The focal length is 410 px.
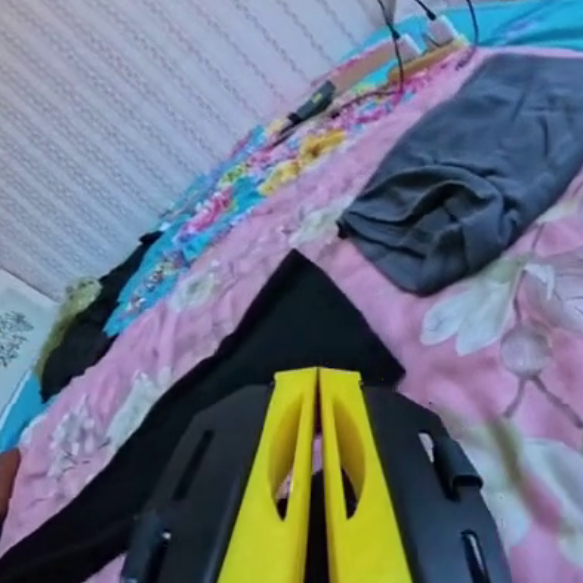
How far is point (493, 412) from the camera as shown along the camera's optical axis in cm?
21.5

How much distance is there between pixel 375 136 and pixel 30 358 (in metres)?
2.068

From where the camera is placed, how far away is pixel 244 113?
1.918 m

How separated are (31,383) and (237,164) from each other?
52.41 inches

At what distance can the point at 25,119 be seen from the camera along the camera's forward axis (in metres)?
1.828

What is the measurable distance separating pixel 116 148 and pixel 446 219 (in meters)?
2.004

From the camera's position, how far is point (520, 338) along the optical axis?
0.771 feet

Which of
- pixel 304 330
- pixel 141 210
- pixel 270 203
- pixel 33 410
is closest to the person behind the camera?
pixel 304 330

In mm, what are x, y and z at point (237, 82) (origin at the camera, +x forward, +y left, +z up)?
(1840, 255, 982)

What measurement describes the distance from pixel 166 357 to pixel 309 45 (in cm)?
169.2

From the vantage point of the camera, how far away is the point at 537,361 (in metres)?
0.215

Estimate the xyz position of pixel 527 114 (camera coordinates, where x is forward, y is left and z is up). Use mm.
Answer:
(403, -256, 207)

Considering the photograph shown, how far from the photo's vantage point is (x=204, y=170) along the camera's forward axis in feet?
6.737

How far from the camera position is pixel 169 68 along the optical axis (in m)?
1.791

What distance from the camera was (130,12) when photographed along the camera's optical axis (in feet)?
5.382

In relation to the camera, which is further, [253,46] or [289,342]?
[253,46]

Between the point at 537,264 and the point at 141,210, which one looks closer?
the point at 537,264

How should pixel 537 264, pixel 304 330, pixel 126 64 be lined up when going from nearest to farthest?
pixel 537 264 < pixel 304 330 < pixel 126 64

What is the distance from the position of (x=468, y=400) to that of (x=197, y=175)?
6.674ft

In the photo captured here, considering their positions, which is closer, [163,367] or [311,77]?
[163,367]

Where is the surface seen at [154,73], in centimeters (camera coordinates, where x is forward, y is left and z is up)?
(179.4, 63.9, 103.8)

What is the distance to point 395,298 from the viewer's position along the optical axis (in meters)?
0.348

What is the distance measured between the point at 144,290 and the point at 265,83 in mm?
1209
